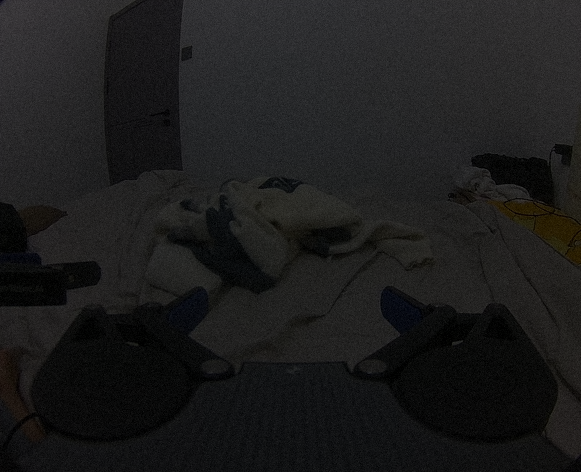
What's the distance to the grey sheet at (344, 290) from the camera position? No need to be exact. around 0.4 m
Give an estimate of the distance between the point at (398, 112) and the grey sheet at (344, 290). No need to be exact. around 1.0 m
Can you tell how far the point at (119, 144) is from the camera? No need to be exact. around 1.9 m
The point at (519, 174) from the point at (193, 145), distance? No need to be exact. around 1.8 m
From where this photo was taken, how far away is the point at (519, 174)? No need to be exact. around 0.9 m
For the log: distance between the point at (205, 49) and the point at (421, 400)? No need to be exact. around 1.8 m
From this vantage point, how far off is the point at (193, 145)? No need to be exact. around 1.6 m
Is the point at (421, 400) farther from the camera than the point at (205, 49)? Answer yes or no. no
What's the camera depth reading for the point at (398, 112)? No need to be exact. around 1.1 m
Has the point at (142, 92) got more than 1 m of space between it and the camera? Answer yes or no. yes
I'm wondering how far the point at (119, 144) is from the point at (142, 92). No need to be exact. around 0.5 m
